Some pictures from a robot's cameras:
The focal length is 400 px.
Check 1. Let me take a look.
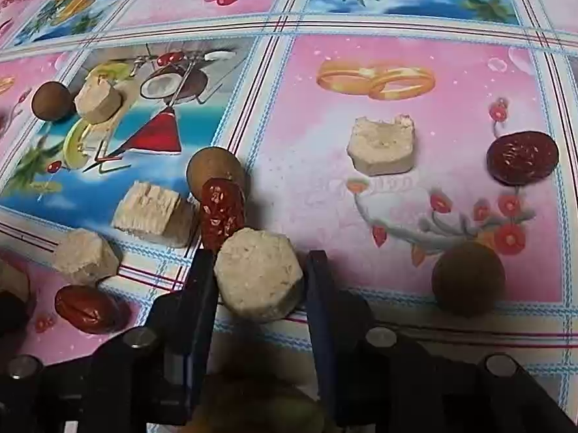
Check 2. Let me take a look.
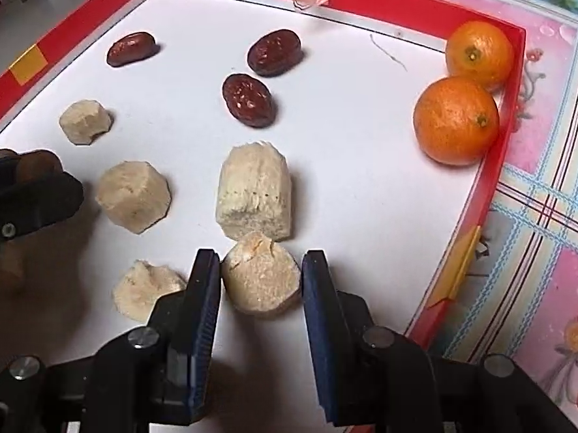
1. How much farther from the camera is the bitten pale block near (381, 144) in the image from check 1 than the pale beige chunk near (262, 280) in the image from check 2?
2.1 cm.
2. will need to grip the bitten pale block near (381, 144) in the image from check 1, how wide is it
2.5 cm.
